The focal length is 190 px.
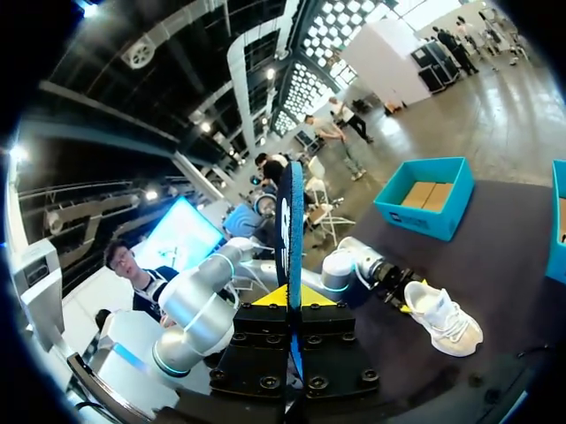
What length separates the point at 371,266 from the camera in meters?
0.552

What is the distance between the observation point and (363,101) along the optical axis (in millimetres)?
5891

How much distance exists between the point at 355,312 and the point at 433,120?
400.0cm

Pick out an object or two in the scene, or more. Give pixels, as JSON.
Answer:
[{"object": "insole", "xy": [291, 222]}, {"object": "shoe", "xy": [442, 319]}]

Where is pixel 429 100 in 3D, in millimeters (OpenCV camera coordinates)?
(3704, -3244, 3377)

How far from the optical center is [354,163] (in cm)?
399.0

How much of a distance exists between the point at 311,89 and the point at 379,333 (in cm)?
823.2

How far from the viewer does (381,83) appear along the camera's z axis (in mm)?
4323

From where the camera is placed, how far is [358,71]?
4.471 meters

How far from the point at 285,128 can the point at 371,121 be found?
3.586 metres

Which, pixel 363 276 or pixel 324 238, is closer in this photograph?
pixel 363 276

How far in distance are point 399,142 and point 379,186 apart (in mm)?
1447

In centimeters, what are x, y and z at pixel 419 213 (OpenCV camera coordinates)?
(41.9, -1.3, 53.0)

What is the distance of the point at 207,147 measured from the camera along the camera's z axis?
675.6 centimetres

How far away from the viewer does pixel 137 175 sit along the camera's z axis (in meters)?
4.346

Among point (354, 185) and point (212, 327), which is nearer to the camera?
point (212, 327)

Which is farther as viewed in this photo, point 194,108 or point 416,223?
point 194,108

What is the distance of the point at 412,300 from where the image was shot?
39.0 cm
